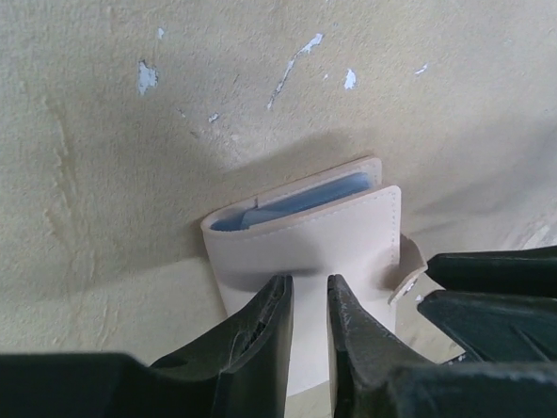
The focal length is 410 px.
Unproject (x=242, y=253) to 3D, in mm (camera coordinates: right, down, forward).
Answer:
(-12, 15, 137)

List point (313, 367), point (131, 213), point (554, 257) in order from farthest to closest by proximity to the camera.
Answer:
1. point (313, 367)
2. point (554, 257)
3. point (131, 213)

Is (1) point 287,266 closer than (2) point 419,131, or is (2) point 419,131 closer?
(1) point 287,266

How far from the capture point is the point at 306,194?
0.156 m

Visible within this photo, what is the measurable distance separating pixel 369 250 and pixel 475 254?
0.168 ft

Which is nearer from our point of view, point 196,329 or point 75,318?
point 75,318

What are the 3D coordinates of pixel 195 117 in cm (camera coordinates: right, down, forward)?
(-2.5, -2.8, 12.9)

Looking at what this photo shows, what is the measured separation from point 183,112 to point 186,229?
4.2 centimetres

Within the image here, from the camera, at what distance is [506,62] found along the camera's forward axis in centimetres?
18.5

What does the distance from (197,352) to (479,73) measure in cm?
17.4

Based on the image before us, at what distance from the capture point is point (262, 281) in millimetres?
147

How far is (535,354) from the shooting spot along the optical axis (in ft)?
0.478

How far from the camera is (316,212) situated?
0.141 metres

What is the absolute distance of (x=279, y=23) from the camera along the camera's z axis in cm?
12.6

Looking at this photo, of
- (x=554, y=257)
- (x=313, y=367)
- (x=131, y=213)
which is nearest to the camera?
(x=131, y=213)

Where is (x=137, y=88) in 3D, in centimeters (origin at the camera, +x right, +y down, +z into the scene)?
(-3.8, -3.3, 11.7)

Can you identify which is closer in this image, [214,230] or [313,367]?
[214,230]

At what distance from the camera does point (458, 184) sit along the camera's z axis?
214 mm

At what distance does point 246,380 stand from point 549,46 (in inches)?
8.89

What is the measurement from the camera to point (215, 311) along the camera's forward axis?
0.570 feet

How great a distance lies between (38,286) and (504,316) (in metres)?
0.161

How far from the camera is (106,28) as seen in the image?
10.8cm

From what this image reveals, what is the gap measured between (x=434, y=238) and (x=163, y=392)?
214mm
